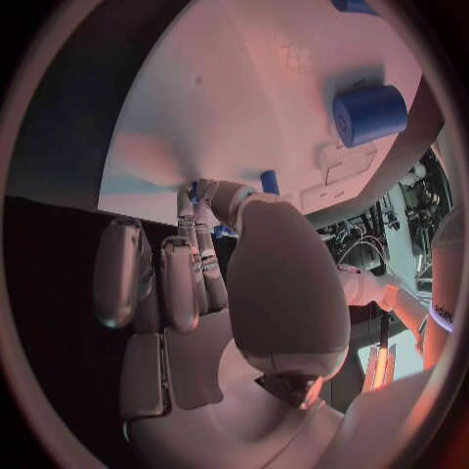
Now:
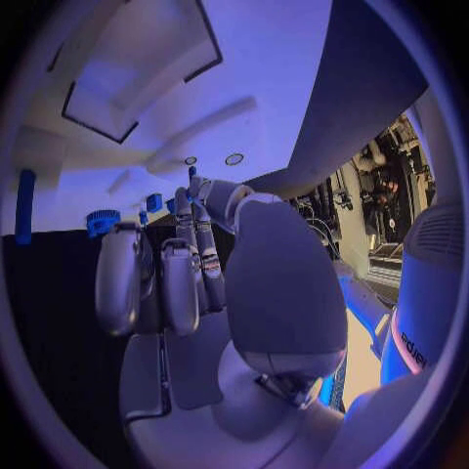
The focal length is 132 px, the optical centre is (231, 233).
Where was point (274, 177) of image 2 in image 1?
[346, 203]
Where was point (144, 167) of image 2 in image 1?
[301, 194]
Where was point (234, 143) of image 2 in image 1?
[343, 186]
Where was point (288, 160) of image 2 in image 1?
[358, 192]
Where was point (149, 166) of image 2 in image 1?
[303, 194]
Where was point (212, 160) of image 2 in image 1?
[329, 194]
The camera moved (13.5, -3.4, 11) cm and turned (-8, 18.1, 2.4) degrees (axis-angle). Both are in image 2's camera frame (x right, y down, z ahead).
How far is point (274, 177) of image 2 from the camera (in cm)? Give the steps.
Match in image 1: (346, 203)
Lens distortion: too large to triangulate
Depth by eye ≈ 26.3 cm
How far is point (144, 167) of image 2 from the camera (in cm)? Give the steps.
Match in image 1: (301, 194)
Lens distortion: too large to triangulate
Depth by eye ≈ 10.7 cm
